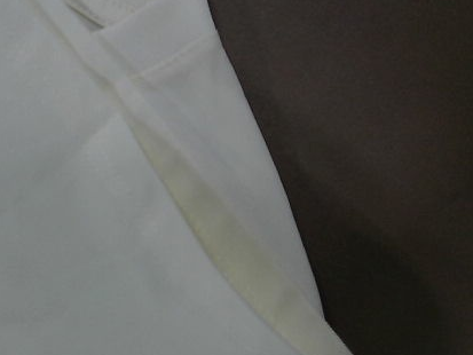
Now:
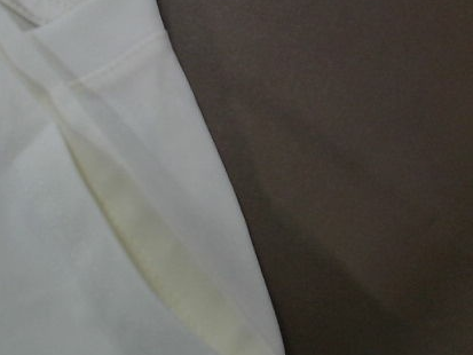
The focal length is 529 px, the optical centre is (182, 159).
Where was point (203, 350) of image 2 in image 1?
[251, 307]
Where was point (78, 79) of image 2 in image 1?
[139, 74]
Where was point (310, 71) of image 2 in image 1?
[345, 64]
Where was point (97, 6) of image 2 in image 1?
[155, 8]
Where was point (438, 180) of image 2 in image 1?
[459, 160]
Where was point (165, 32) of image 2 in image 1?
[215, 31]
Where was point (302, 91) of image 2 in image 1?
[338, 82]
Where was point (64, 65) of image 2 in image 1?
[127, 62]
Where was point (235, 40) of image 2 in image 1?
[278, 38]
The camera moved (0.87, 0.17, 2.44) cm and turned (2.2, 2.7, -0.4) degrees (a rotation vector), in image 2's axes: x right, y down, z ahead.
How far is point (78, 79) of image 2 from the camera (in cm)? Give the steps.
In image 1: (139, 74)
Lens distortion: small
Corrected for the turn = (139, 74) rotated by (-2.2, -2.7, 0.4) degrees = (115, 94)
Shift in x = 115 - 78 = 37 px
Pixels from centre = 115 - 182 = -67 px
Depth = (focal length × move right - pixels from centre × move ahead) / shift = (529 × 0.87 - (-67) × 2.44) / 37 = (460.23 - (-163.48)) / 37 = 623.71 / 37 = 16.9 cm
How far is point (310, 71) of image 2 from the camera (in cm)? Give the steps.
In image 1: (345, 64)
Lens distortion: small
Corrected for the turn = (345, 64) rotated by (-2.2, -2.7, 0.4) degrees = (318, 87)
Shift in y = 87 - 71 = 16 px
Pixels from centre = 87 - 159 = -72 px
Depth = (focal length × move down - pixels from centre × move ahead) / shift = (529 × 0.17 - (-72) × 2.44) / 16 = (89.93 - (-175.68)) / 16 = 265.61 / 16 = 16.6 cm
